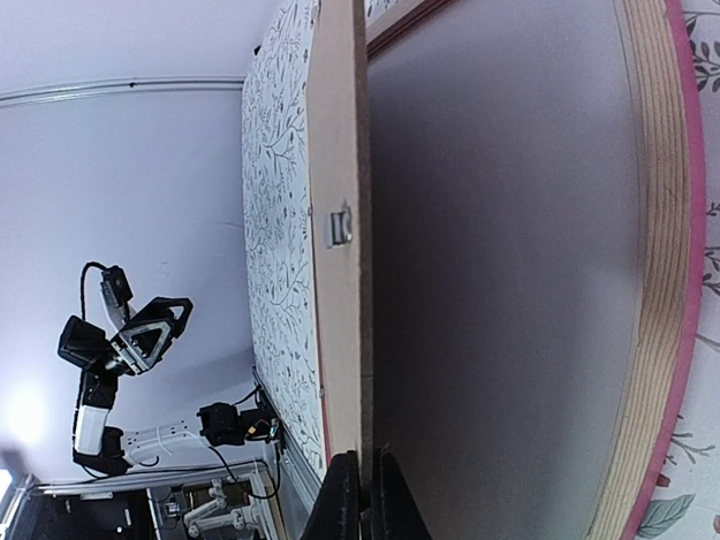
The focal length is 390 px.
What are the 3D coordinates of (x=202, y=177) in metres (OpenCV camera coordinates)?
(-0.380, -0.222, 0.880)

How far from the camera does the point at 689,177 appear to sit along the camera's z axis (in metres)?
0.091

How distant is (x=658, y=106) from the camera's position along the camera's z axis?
9.6 cm

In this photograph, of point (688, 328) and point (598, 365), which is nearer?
point (688, 328)

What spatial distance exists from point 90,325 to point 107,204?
0.414 metres

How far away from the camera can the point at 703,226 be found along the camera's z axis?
89 millimetres

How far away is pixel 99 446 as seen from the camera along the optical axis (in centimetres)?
58.6

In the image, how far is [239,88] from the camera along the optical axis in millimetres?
884

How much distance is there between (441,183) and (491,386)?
0.113 m

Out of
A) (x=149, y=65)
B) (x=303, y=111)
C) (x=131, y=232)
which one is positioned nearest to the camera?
(x=303, y=111)

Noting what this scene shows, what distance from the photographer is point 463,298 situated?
0.206 metres

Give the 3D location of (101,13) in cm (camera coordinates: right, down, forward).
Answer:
(-41.9, -41.6, 44.7)

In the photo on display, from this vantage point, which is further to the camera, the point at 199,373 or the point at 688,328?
the point at 199,373

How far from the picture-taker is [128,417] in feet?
2.749

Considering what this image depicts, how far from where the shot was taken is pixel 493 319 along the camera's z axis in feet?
0.608

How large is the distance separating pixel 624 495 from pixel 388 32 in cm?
28.5

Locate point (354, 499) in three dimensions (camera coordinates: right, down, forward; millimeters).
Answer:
(-1, 48, 73)

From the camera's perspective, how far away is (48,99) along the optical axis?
0.676m

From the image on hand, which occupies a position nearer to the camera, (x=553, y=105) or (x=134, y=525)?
(x=553, y=105)

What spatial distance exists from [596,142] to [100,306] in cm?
99.0

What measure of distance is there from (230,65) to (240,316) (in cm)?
60.5

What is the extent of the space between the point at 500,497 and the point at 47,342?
1.014 meters

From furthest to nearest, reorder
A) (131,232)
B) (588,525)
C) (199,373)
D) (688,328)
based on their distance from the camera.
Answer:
(199,373)
(131,232)
(588,525)
(688,328)
